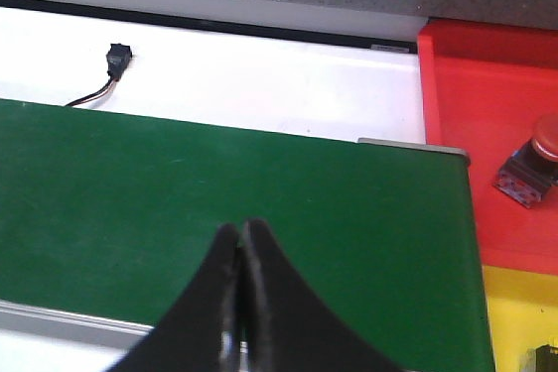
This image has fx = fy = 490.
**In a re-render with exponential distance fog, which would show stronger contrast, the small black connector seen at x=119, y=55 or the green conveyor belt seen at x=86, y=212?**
The green conveyor belt.

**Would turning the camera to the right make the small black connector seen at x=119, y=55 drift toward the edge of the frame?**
Yes.

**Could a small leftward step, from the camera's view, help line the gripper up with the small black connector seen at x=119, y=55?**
Yes.

